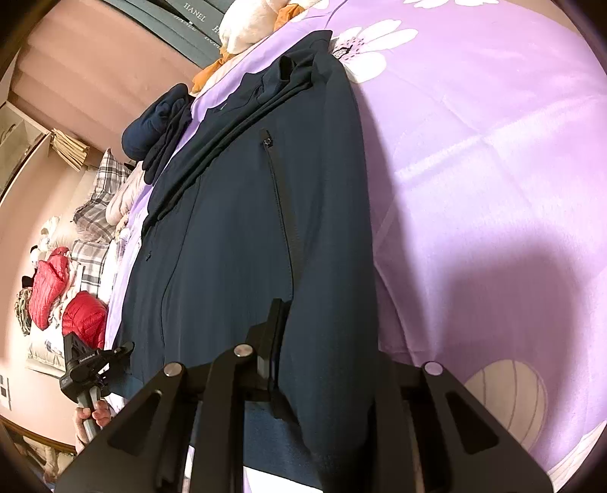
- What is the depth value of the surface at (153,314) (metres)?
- around 0.24 m
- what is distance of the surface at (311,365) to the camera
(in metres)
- around 0.07 m
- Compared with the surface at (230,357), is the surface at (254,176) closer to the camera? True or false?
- false
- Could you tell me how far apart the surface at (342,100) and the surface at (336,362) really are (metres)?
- around 0.17 m
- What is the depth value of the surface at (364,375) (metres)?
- around 0.06 m
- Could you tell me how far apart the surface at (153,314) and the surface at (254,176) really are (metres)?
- around 0.21 m
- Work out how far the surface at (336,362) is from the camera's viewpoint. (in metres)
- around 0.07 m
